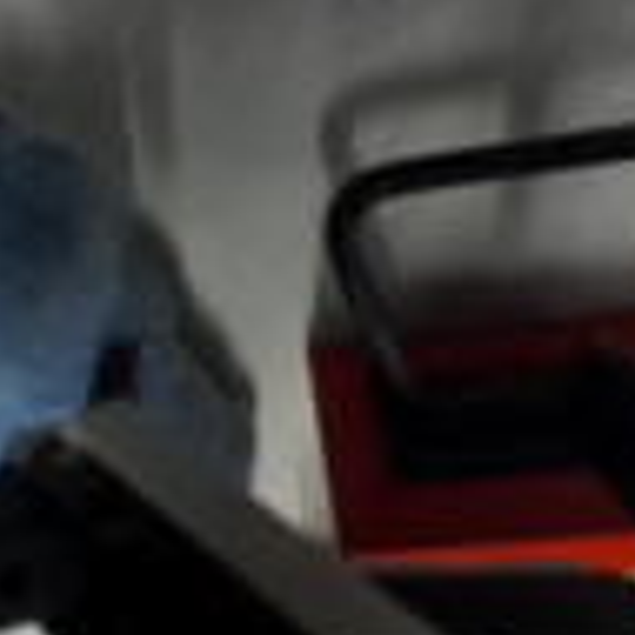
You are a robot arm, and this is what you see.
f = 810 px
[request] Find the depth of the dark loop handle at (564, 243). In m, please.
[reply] 0.229 metres
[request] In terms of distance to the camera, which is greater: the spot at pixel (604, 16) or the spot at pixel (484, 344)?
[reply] The spot at pixel (484, 344)
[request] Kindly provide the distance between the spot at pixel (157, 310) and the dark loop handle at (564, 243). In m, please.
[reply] 0.112 metres
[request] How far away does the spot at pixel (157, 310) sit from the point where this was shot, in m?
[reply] 0.199 metres
